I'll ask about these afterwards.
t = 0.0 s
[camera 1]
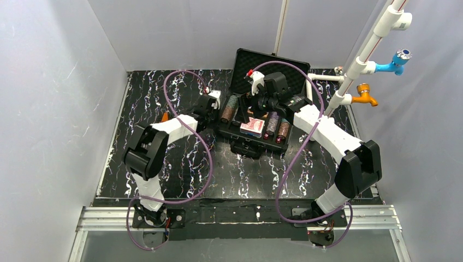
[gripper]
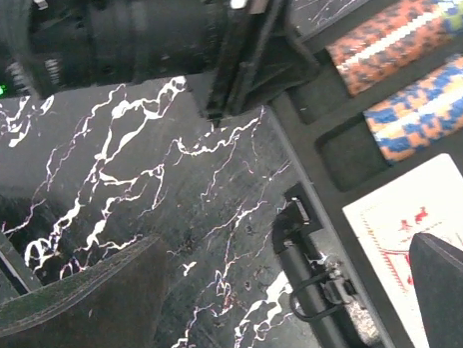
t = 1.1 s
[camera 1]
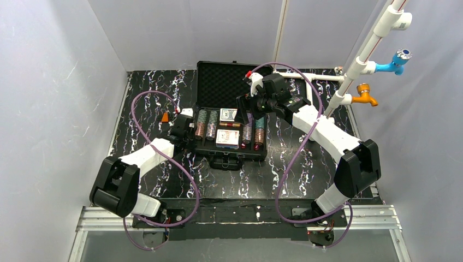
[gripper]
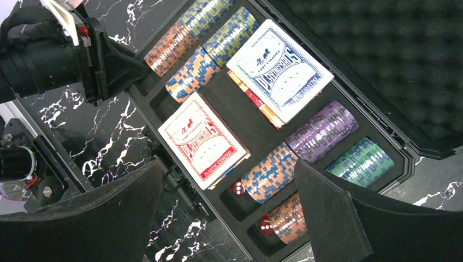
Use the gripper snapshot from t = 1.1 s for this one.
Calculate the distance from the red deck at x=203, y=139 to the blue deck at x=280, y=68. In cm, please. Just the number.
11.0
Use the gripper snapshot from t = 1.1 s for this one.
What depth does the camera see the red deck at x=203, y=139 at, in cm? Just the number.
26.0
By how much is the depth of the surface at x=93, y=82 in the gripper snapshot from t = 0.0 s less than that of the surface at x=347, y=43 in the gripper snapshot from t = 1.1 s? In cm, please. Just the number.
3.2
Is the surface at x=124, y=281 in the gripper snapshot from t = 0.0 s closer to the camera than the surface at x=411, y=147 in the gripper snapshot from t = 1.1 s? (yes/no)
Yes
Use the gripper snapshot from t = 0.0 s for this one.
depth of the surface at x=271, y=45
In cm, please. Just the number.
24.4
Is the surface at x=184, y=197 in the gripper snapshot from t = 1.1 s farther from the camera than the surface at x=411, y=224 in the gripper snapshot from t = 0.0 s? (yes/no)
Yes
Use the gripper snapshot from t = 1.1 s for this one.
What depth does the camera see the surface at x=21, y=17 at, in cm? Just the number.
21.9
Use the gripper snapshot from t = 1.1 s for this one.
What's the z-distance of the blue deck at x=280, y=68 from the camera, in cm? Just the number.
24.2
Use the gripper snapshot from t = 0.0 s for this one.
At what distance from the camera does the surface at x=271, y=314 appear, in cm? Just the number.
34.8
